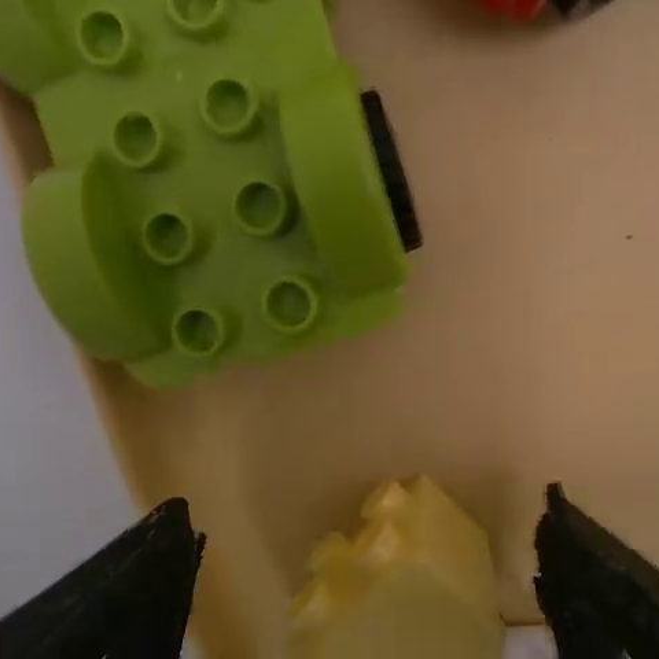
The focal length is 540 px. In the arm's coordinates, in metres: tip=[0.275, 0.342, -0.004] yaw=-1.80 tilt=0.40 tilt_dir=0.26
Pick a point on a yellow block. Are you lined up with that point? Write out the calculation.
Yellow block: pixel (415, 584)
Where the gripper would land: (370, 509)
Error right in the image ≈ 0.010 m
Error up in the image ≈ -0.007 m
Image right, in the arm's axes = (cos(yaw), sin(yaw)) = (cos(-1.80), sin(-1.80)) = (-0.227, -0.974)
Image up, in the arm's axes = (-sin(yaw), cos(yaw)) = (0.974, -0.227)
Move = error right × image right + error up × image up = 0.010 × (-0.227, -0.974) + (-0.007) × (0.974, -0.227) = (-0.009, -0.008) m
New position = tip + move = (0.275, 0.342) + (-0.009, -0.008) = (0.266, 0.334) m
Distance to move = √((-0.009)² + (-0.008)²) = 0.012 m
Lined up (within 0.02 m)? 0.012 < 0.02, so yes
